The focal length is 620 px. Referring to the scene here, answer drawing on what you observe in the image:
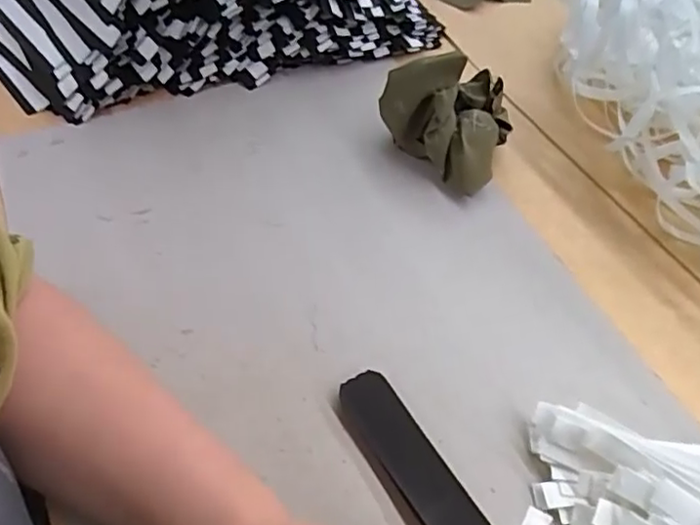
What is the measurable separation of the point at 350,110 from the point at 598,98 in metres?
0.211

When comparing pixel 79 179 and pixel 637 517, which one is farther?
pixel 79 179

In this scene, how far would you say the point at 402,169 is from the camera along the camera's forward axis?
515mm

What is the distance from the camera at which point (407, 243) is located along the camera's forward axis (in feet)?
1.516

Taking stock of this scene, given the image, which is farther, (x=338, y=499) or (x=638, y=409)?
(x=638, y=409)

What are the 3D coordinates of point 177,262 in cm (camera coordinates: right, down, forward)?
(-12.5, 0.0, 44.5)

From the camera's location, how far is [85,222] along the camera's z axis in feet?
1.511

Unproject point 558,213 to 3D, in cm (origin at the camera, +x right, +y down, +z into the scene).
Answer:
(16.7, -3.9, 49.3)

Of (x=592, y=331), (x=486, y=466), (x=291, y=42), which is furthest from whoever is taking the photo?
(x=291, y=42)

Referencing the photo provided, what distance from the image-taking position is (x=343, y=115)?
1.821 ft

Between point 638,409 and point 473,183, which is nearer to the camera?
point 638,409

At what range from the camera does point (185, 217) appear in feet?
1.557

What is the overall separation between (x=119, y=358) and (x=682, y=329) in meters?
0.369

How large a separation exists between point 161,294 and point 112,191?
11.0 cm

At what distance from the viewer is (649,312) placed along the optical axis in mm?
436

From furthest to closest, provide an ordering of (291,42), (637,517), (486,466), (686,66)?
(291,42), (686,66), (486,466), (637,517)

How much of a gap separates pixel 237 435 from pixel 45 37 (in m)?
0.393

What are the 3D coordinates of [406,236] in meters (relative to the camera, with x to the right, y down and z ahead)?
(0.043, -0.020, 0.465)

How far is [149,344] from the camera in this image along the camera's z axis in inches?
15.76

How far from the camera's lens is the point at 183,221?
472mm

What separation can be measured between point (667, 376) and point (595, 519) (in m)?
0.123

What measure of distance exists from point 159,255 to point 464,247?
22.4cm

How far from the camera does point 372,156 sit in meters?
0.525
